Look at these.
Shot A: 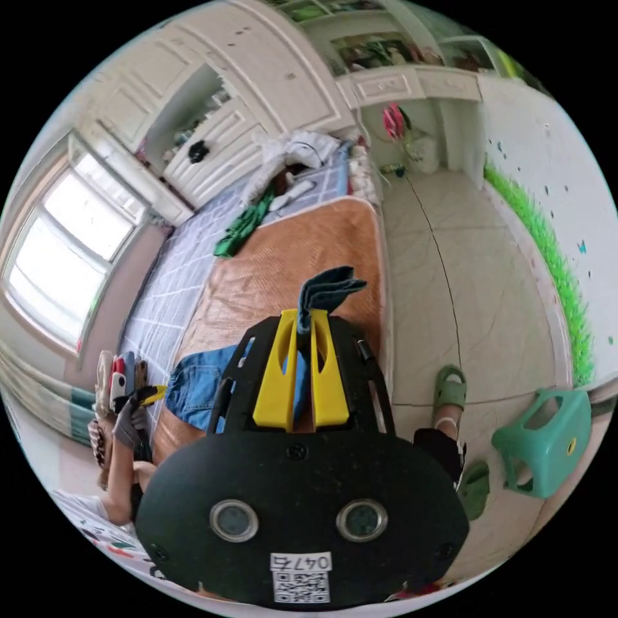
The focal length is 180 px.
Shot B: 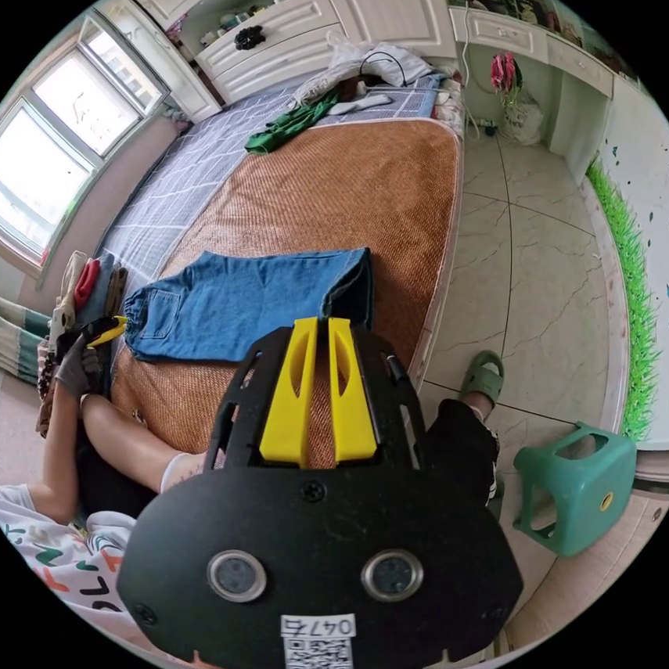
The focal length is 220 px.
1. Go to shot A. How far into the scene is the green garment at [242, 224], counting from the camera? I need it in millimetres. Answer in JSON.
{"result_mm": 834}
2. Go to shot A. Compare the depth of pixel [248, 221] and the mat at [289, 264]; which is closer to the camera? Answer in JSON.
{"result": "mat at [289, 264]"}
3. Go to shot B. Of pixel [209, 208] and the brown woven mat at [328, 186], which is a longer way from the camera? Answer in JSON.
{"result": "pixel [209, 208]"}
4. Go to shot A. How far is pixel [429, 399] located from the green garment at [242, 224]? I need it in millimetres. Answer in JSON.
{"result_mm": 1291}
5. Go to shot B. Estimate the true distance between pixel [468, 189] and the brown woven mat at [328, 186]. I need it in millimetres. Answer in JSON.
{"result_mm": 1137}
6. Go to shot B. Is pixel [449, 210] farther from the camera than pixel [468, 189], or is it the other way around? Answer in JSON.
{"result": "pixel [468, 189]"}
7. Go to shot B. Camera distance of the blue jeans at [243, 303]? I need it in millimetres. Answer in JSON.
{"result_mm": 412}
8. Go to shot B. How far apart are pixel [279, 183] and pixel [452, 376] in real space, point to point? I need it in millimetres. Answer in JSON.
{"result_mm": 951}
